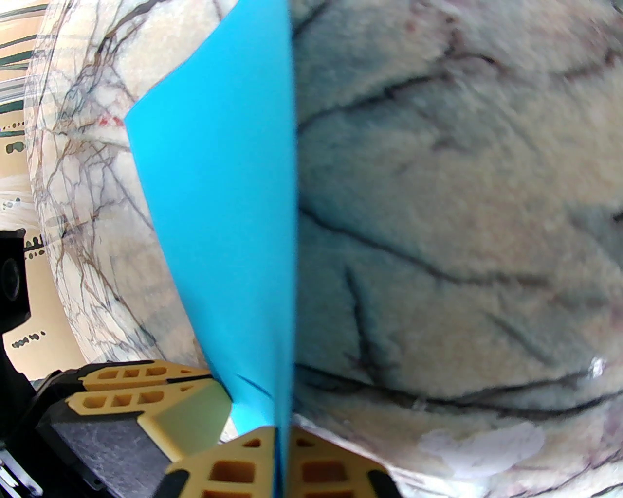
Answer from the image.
distant one of point (180, 191), point (105, 374) ... point (105, 374)
lens-to-small white scrap @ (482, 447) distance (centimetres) ... 5.9
depth reading for point (245, 453) (centimetres) ... 6.9
depth reading for the plane @ (224, 194) (centimetres) ... 8.9
